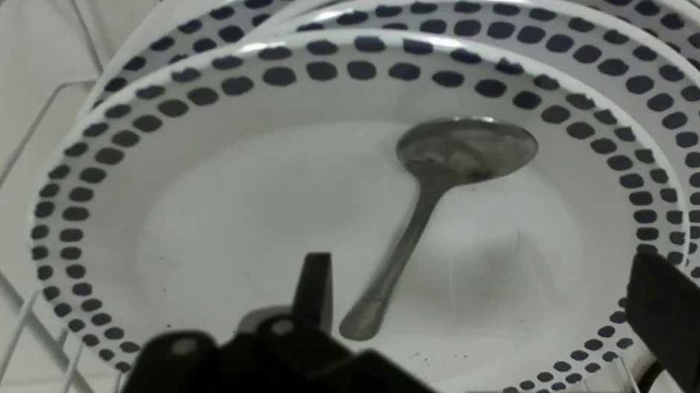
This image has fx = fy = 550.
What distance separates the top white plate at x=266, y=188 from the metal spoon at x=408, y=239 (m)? 0.058 meters
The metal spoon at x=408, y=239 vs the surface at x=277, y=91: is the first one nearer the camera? No
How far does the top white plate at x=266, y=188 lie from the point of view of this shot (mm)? 202 millimeters
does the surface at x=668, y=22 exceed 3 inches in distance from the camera Yes
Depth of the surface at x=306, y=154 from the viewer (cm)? 19.1 centimeters
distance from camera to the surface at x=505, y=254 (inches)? 9.1 inches
